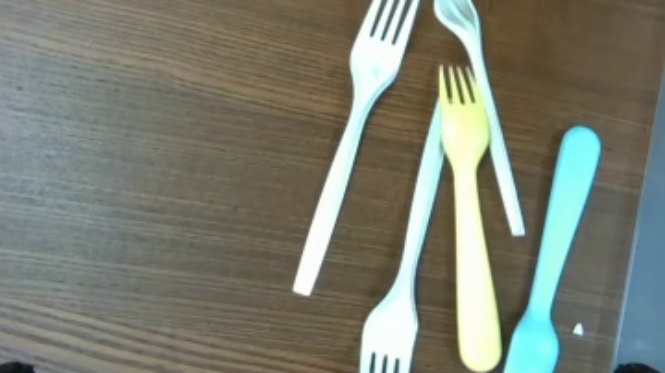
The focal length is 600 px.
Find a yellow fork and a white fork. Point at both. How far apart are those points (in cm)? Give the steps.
Yellow fork: at (462, 108), depth: about 31.5 cm
White fork: at (379, 47), depth: about 31.8 cm
Difference in the image plane: about 5.4 cm
Depth difference = 31.8 - 31.5 = 0.3 cm
Straight-line distance = sqrt(difference in the image plane^2 + depth difference^2) = sqrt(5.4^2 + 0.3^2) = 5.4 cm
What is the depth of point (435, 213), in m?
0.311
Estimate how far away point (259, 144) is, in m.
0.308
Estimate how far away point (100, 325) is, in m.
0.290
